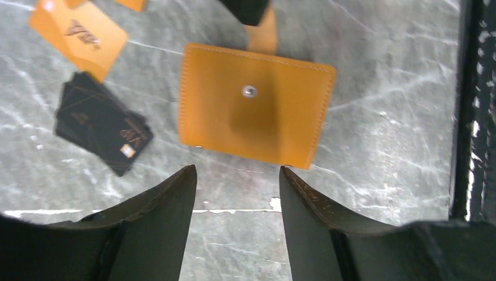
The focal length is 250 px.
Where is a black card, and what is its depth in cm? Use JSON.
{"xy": [102, 123], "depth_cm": 22.6}
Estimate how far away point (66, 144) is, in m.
0.242
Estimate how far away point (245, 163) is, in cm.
21.2
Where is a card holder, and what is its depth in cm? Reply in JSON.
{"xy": [257, 102], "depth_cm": 17.3}
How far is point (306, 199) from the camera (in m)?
0.094
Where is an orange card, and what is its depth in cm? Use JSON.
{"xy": [79, 35], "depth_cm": 21.6}
